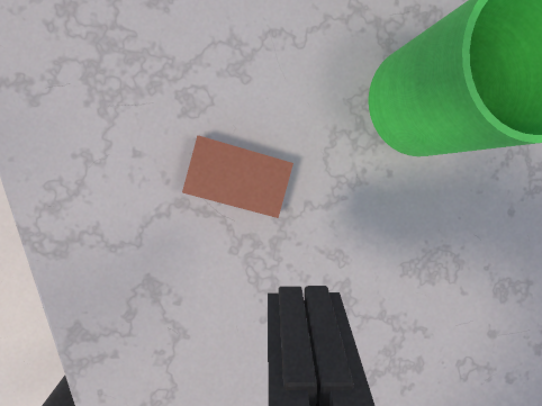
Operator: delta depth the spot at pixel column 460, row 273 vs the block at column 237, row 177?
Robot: about 4.2 cm
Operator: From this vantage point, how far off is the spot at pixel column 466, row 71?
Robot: about 13.9 cm
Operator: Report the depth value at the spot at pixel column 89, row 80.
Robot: about 19.4 cm
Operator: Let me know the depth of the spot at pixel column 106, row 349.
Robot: about 20.3 cm
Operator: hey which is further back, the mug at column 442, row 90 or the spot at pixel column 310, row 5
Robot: the spot at pixel column 310, row 5
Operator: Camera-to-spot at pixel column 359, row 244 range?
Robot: about 22.3 cm
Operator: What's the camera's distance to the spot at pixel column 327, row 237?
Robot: about 22.0 cm
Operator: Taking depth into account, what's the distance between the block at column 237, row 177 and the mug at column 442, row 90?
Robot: about 10.1 cm
